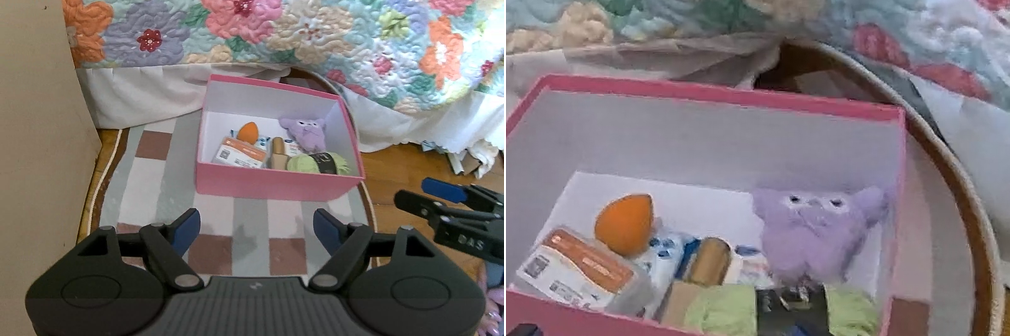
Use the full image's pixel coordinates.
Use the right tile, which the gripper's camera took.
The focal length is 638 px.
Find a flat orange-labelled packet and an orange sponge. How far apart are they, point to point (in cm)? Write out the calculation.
Flat orange-labelled packet: pixel (579, 273), depth ≈ 42.9 cm
Orange sponge: pixel (626, 222), depth ≈ 46.0 cm
Offset in the image plane ≈ 4.5 cm
Depth offset = 46.0 - 42.9 = 3.1 cm
Distance = √(offset in the image plane² + depth offset²) = √(4.5² + 3.1²) = 5.5 cm
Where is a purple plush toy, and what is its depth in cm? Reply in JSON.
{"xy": [814, 230], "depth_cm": 42.6}
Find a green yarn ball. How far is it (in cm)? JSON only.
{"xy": [733, 316], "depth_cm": 36.8}
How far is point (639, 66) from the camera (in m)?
0.54
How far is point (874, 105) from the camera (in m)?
0.42
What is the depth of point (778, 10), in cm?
43.4
